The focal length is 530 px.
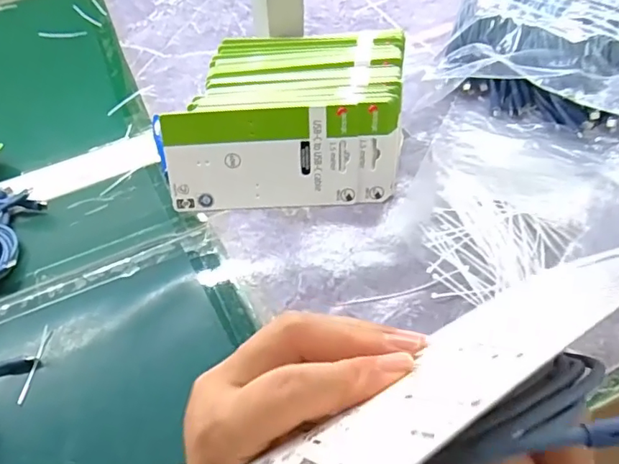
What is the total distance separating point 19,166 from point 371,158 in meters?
0.40

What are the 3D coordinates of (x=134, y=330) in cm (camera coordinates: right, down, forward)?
(-15.2, 8.6, 45.2)

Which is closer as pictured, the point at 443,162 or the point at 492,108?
the point at 443,162

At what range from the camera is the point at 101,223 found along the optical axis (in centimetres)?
52.3

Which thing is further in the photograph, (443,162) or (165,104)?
(165,104)

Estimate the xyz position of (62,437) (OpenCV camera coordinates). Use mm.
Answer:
(-190, 158, 398)

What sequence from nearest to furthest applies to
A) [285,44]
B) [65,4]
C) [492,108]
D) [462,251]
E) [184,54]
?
[462,251] < [285,44] < [492,108] < [184,54] < [65,4]

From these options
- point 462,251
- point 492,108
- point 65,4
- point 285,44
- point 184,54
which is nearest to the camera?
point 462,251

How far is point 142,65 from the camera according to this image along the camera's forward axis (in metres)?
0.68

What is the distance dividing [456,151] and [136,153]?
1.103 ft

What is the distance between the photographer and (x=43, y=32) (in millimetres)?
739

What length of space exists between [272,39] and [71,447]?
0.41m

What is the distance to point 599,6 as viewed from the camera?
1.799 ft

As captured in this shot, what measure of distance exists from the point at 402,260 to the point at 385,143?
11.1 centimetres

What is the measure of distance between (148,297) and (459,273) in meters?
0.28

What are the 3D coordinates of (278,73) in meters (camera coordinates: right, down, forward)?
(-0.030, -0.153, 0.509)

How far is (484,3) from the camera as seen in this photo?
0.57m

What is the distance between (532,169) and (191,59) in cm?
43.2

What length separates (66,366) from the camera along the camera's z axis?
43.1cm

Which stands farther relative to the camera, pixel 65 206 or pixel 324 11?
pixel 324 11

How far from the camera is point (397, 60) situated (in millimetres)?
501

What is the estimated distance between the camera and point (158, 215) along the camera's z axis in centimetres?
52.2

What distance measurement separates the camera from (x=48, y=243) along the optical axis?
0.51 meters
